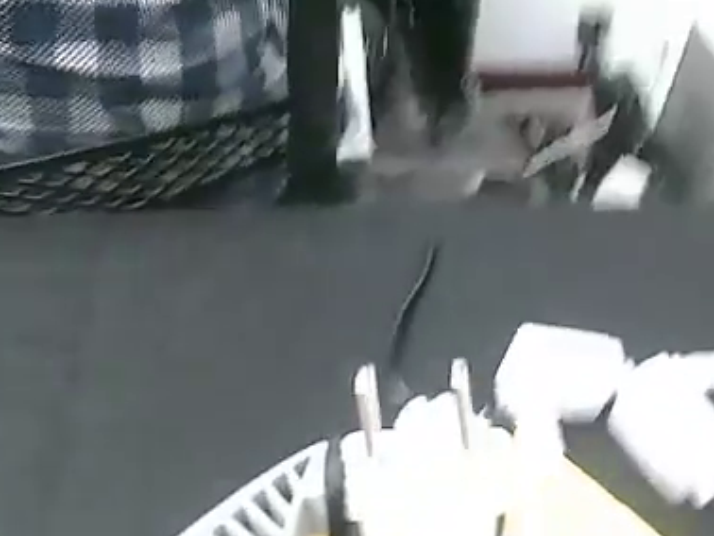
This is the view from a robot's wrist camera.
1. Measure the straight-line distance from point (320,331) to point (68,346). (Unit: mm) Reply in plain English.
Around 116mm, point to point.
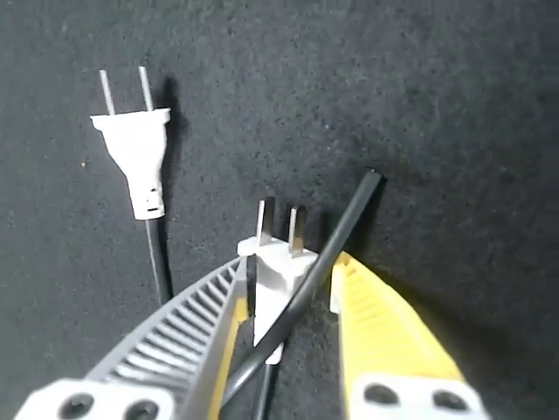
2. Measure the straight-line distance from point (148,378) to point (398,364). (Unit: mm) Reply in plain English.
Around 52mm, point to point.
